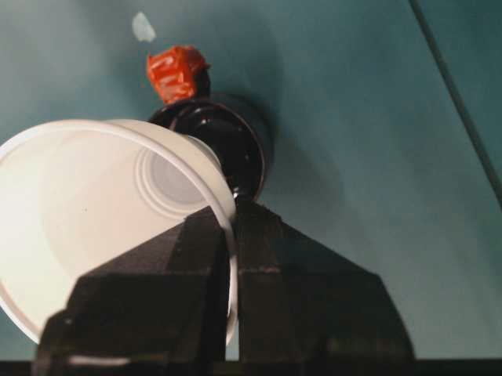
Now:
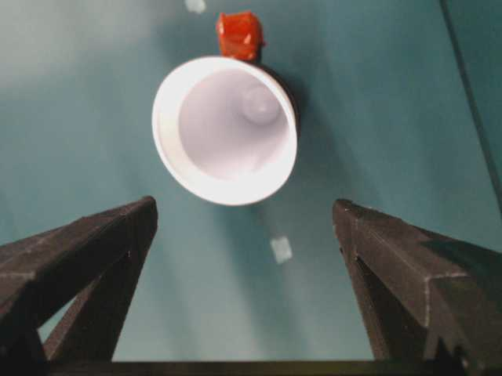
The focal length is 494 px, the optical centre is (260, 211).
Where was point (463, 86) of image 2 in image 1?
[443, 77]
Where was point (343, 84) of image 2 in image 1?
[308, 93]
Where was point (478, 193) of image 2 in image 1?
[472, 192]
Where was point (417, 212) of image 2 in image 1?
[408, 219]
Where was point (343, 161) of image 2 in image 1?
[319, 176]
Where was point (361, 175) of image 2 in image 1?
[341, 187]
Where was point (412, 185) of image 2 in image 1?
[398, 191]
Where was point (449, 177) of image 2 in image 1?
[439, 178]
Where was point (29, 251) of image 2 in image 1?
on the gripper
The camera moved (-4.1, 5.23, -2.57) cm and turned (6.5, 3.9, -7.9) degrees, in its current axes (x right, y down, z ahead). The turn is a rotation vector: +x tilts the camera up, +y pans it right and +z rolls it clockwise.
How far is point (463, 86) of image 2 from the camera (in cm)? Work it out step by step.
Same point in image 1: (443, 77)
Lens distortion: small
With the camera's turn undone = (443, 77) rotated by (-6.5, -3.9, 7.9) degrees = (414, 161)
Parallax in y = 161 - 86 = 75 px
Pixels from centre = 161 - 211 = -50 px
Depth = (focal length * move down - pixels from centre * move ahead) / parallax = (494 * 5.23 - (-50) * (-2.57)) / 75 = (2583.62 - 128.5) / 75 = 2455.12 / 75 = 32.7 cm
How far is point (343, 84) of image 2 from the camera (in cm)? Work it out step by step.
Same point in image 1: (308, 93)
Lens distortion: small
With the camera's turn undone = (308, 93) rotated by (-6.5, -3.9, 7.9) degrees = (285, 156)
Parallax in y = 156 - 84 = 72 px
Pixels from centre = 156 - 211 = -55 px
Depth = (focal length * move down - pixels from centre * move ahead) / parallax = (494 * 5.23 - (-55) * (-2.57)) / 72 = (2583.62 - 141.35) / 72 = 2442.27 / 72 = 33.9 cm
